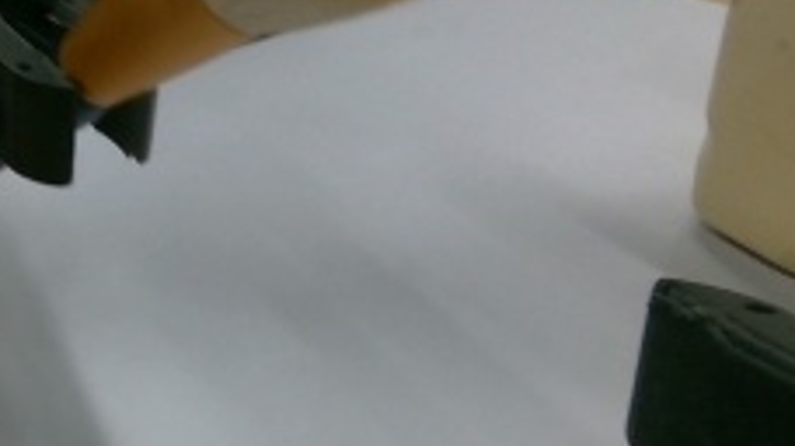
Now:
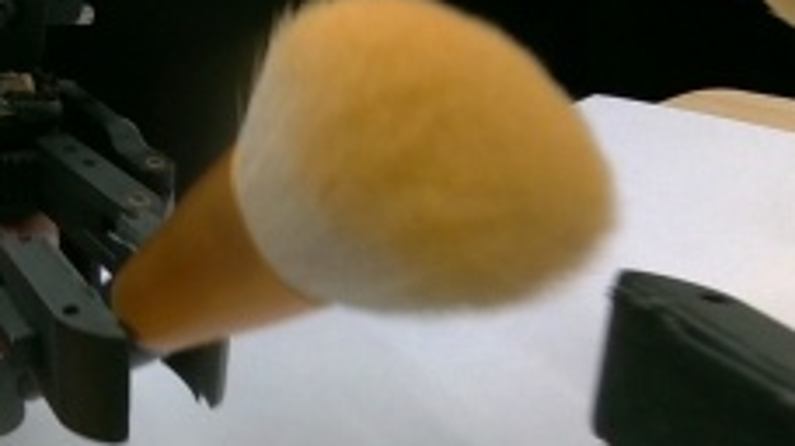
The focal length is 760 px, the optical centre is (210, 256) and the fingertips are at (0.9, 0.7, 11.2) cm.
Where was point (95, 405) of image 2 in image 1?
[44, 151]
